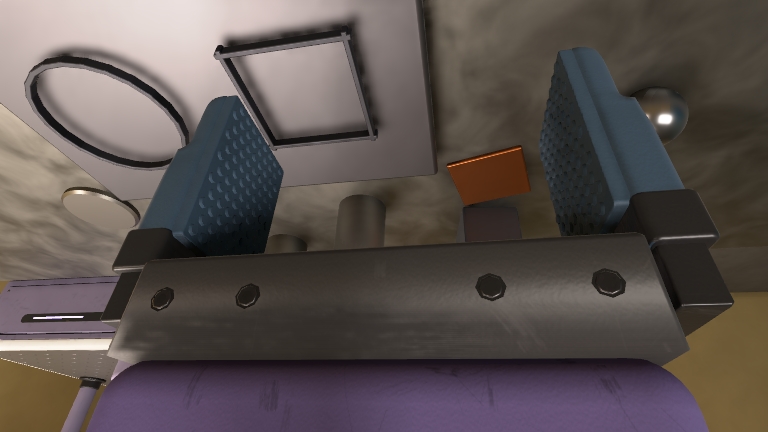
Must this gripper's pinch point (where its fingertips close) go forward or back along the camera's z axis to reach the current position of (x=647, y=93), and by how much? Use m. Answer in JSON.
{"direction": "forward", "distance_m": 0.145}

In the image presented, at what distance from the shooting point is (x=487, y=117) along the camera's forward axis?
1.051 feet

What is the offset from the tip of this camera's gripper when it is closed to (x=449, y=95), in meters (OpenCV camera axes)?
(0.048, -0.064, 0.176)

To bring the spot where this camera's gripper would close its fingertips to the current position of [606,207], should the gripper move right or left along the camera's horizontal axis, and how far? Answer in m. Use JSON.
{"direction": "right", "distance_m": 0.042}

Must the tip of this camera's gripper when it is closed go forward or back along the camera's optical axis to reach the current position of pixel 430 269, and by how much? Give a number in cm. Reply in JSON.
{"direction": "back", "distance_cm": 6.1}

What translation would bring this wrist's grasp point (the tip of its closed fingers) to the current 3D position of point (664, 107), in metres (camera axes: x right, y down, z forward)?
(0.190, -0.044, 0.137)

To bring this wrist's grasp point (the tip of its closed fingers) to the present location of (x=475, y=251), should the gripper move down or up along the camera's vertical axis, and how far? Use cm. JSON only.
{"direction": "down", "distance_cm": 3.8}

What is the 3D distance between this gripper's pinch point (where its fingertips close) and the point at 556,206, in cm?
5.7

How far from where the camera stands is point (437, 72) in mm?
287

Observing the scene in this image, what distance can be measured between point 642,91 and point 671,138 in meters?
0.040

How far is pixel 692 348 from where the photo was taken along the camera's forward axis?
241.1 centimetres

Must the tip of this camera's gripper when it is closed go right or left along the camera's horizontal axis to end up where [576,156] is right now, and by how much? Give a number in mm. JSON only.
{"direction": "right", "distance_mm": 44}

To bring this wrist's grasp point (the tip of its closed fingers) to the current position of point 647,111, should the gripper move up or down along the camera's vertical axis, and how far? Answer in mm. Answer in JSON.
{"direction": "up", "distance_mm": 42}

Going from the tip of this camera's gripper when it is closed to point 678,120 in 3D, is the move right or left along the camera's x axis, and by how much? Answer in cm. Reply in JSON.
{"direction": "right", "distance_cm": 20.0}

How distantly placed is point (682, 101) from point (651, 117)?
24mm

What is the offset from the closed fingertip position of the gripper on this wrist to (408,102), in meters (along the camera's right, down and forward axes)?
(0.014, -0.054, 0.159)

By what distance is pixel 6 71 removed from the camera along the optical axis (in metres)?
0.278

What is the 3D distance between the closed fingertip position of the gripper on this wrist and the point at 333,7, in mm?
143

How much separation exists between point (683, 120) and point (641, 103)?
0.030 metres

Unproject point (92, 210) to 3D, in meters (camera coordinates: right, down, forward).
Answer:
(-0.344, -0.006, 0.450)
